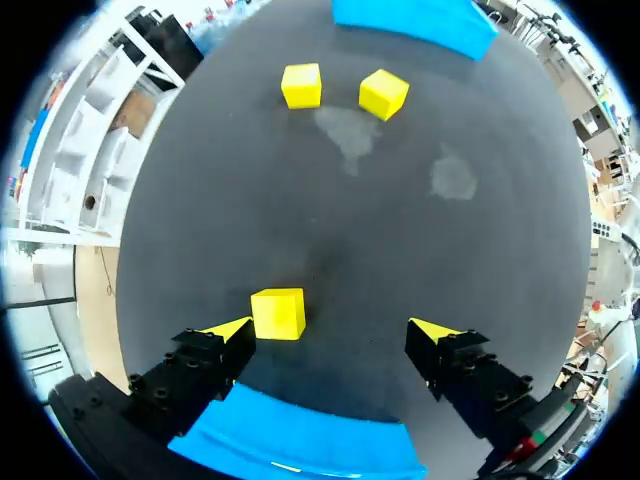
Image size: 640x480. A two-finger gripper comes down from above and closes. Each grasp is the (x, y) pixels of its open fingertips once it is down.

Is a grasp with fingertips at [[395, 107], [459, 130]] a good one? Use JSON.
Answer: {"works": false, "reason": "finger_hits_object"}

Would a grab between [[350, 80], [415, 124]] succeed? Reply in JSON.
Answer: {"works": true}

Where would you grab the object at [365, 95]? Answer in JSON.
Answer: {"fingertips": [[358, 86], [407, 115]]}

